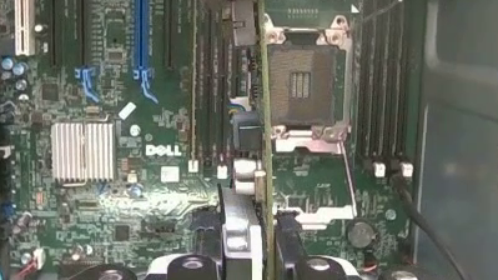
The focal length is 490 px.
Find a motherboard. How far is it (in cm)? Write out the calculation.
Location: (121, 69)
Edge pixels: (1, 71), (421, 57)
Size in pixels = √((421 - 1)² + (71 - 57)²) = 420 px
Real size ≈ 30.6 cm
Distance from the camera = focal length · real size / size in pixels = 490 · 30.6 / 420 = 35.7 cm
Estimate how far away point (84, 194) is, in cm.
36.2
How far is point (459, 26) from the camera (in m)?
0.321
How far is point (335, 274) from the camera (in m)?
0.102
